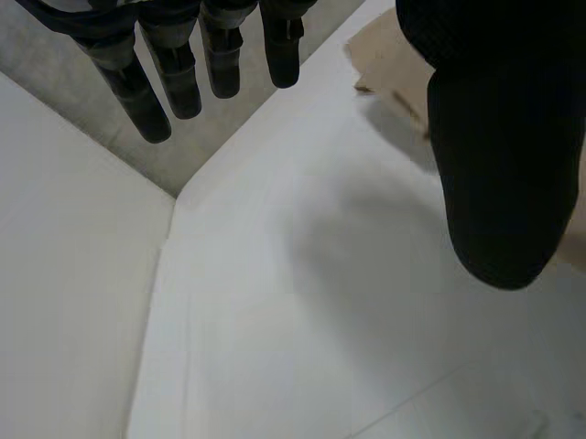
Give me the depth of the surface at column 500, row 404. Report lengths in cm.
13 centimetres
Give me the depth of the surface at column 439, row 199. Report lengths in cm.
21 centimetres
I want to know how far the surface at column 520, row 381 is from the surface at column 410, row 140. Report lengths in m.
0.17 metres
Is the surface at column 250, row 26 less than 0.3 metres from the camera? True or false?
False
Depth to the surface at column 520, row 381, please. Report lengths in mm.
129 millimetres
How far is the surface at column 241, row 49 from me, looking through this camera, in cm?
56 centimetres
